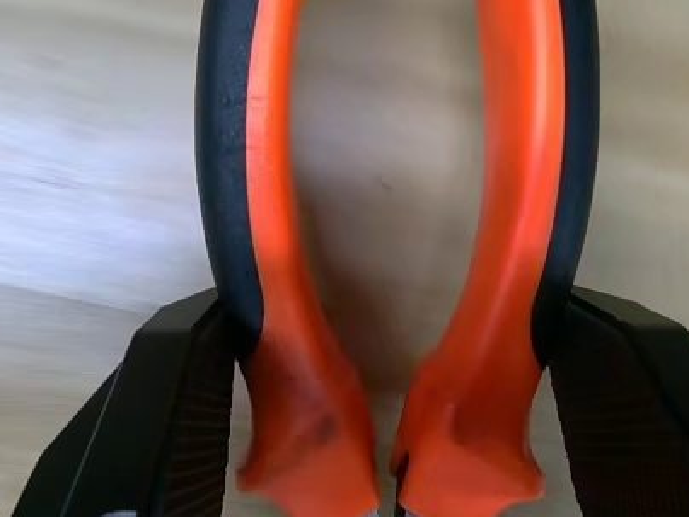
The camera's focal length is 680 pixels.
I'm trying to figure out how much farther back the spot at (398, 270) is than the spot at (166, 340). Any idea (m)?
~0.049 metres
How far does the spot at (60, 87) lie from the point of view of this shot (m)?
~0.126 metres
Depth to the spot at (597, 86), please. Use m.
~0.082 metres
Between the spot at (40, 466) and the spot at (161, 212), which is further from where the shot was taken?
the spot at (161, 212)
What's the as-the-crow-flies distance from the spot at (60, 87) to the spot at (161, 212) (m)?
~0.031 metres
From the spot at (597, 86), how far is the spot at (166, 340) (m)?
~0.060 metres
Report the point-to-point distance between the spot at (40, 466) and the spot at (398, 270). Use m.
~0.076 metres
What distance is the spot at (220, 214) from the camera at (m)?
~0.080 metres
